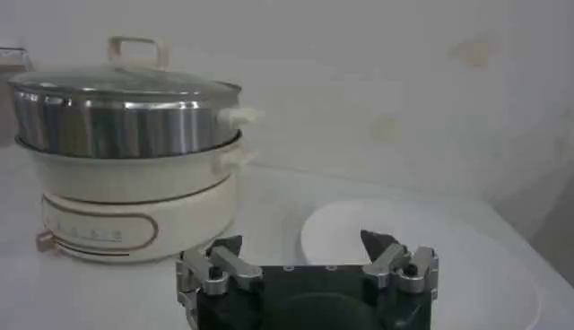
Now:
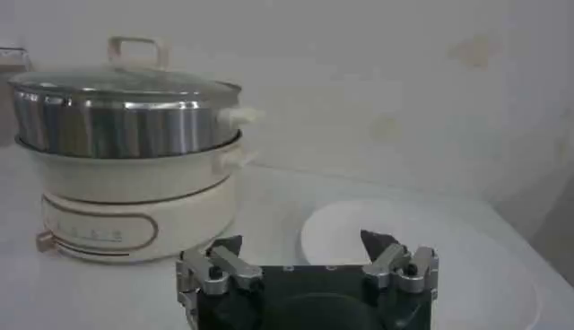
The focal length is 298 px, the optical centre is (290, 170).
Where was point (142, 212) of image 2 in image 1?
moved
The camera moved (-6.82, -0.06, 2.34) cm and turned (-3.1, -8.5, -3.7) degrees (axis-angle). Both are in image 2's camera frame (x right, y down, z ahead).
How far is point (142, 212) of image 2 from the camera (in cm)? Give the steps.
Match in image 1: it moved, so can't triangulate
Depth by eye: about 25.1 cm
